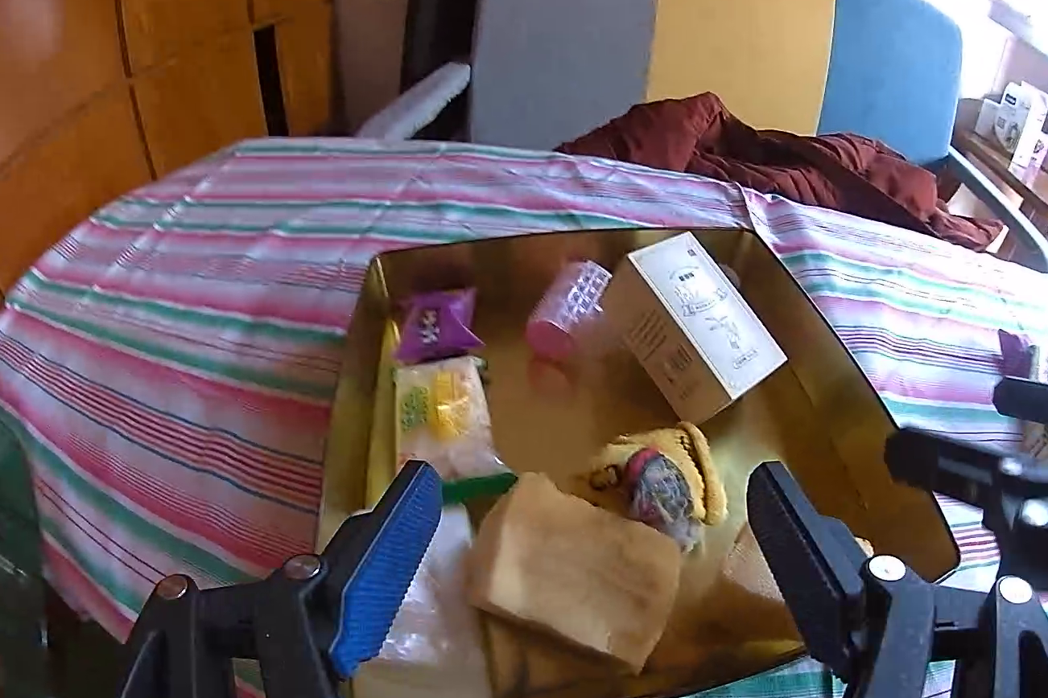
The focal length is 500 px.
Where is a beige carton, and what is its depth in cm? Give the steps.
Pixel: (673, 304)
Edges: (632, 251), (740, 396)
Apparent span = √((740 - 632)² + (396 - 251)²) = 181 px
Physical span ≈ 9.5 cm
Distance = focal length · physical span / apparent span = 500 · 9.5 / 181 = 26.2 cm
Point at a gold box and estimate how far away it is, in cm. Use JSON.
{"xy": [815, 416], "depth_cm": 29.1}
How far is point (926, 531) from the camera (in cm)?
19.1
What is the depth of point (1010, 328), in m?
0.404
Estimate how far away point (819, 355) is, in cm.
28.7
